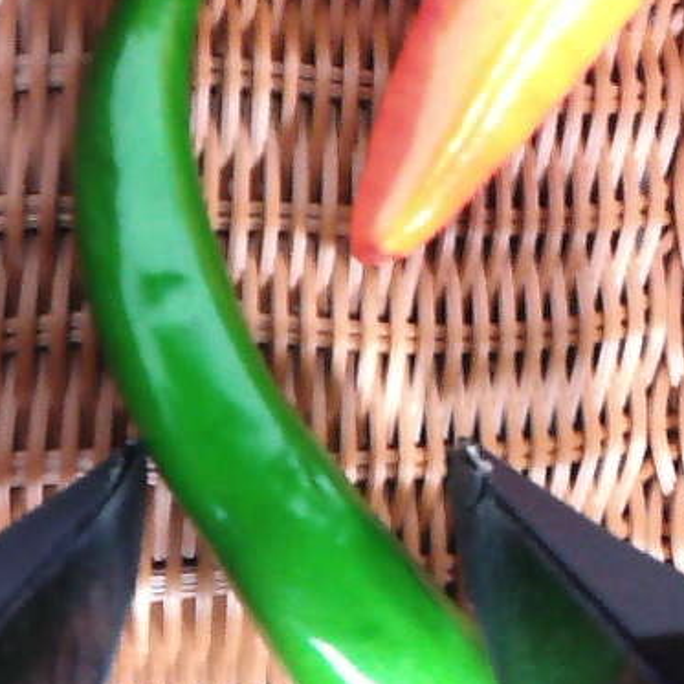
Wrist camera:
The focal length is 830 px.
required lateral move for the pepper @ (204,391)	left
